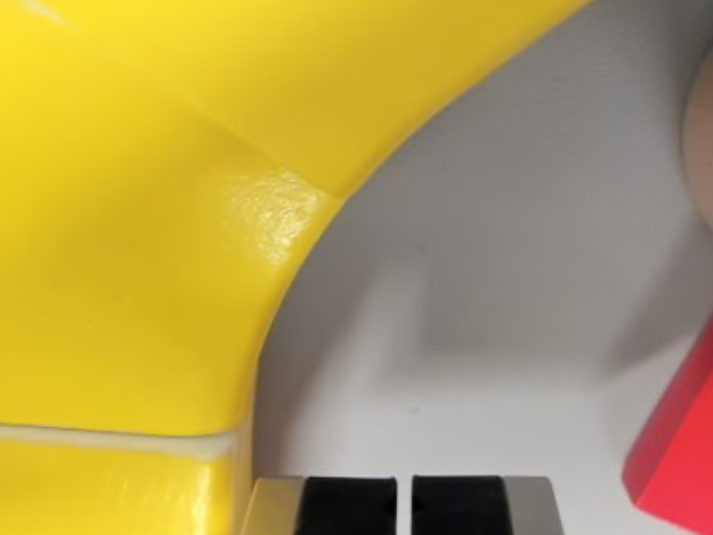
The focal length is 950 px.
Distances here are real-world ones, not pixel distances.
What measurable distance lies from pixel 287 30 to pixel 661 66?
6.1 cm

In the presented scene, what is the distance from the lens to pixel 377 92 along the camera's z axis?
8.0cm

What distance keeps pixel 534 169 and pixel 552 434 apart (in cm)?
3.8

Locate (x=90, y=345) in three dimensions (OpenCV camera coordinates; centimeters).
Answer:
(-2.6, 0.8, 9.5)

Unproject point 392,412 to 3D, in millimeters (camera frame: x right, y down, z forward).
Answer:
(5, 20, 134)

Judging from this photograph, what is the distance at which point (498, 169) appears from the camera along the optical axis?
0.403ft

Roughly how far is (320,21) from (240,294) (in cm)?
3.0

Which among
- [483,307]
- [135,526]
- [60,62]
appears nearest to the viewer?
[60,62]

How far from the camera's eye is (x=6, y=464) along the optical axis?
0.103 meters

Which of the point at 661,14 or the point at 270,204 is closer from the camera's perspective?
the point at 270,204

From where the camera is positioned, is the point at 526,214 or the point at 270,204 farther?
the point at 526,214

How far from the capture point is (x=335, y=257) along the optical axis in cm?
12.8

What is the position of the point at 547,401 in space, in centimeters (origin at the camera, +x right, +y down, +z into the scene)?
(2.7, 1.9, 13.1)

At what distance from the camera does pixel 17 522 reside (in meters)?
0.106

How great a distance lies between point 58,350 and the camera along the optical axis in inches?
3.75

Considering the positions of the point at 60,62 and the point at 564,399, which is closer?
the point at 60,62

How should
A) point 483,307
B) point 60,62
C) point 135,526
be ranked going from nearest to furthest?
point 60,62 < point 135,526 < point 483,307

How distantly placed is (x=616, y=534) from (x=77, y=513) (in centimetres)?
7.5

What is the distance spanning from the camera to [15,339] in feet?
0.310

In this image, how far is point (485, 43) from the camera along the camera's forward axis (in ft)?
0.252

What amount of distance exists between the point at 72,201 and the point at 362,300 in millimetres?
51

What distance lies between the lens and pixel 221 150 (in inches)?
3.32
